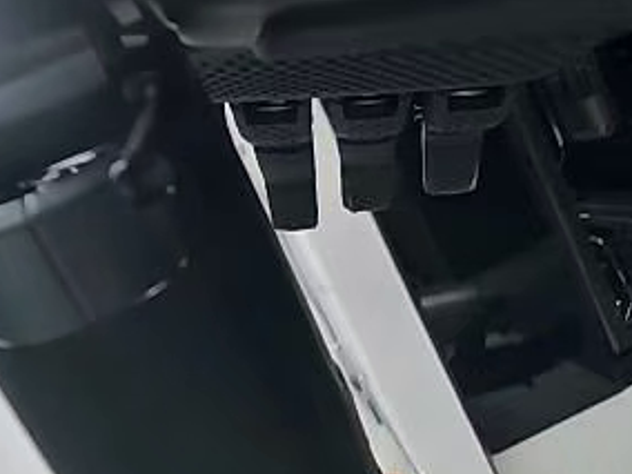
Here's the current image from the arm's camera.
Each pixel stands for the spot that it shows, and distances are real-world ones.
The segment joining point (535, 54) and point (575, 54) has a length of 0.4 cm.
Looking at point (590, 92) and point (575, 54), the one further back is point (590, 92).
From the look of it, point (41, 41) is 5.2 cm from the camera.
